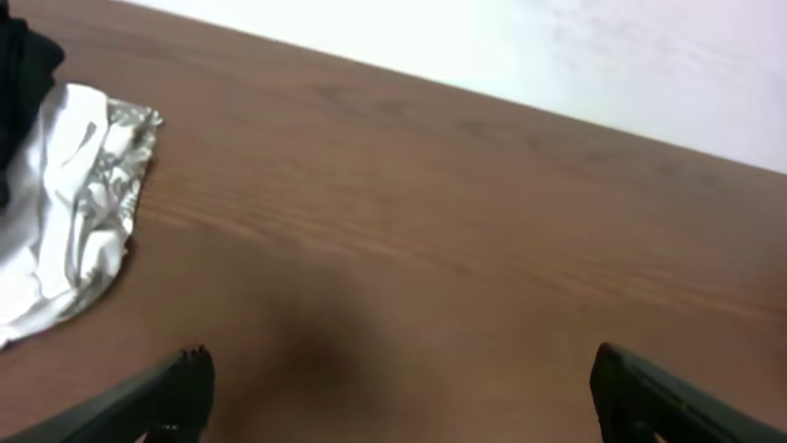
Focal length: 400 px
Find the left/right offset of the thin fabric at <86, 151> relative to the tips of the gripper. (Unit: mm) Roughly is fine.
225 mm left
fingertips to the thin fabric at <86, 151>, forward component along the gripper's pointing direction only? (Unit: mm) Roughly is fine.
208 mm
